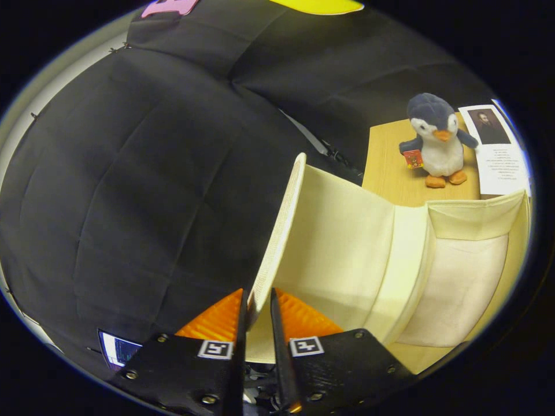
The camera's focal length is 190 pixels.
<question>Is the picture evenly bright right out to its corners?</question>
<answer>No, the corners are black, outside the round view of the wide-angle lens.</answer>
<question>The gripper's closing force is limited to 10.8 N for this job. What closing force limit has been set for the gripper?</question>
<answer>10.8 N</answer>
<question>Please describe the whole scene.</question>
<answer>A gripper with orange fingertips is at the bottom, by the raised lid of an open cream-coloured box. A penguin plush stands on a wooden table behind the box, next to a printed sheet. Dark cloth fills much of the background.</answer>
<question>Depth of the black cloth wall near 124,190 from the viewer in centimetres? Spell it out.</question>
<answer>forty-six centimetres</answer>
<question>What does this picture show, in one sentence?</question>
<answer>It shows a gripper at the lid of an open cream box on a wooden table, with a stuffed penguin nearby and dark cloth behind.</answer>
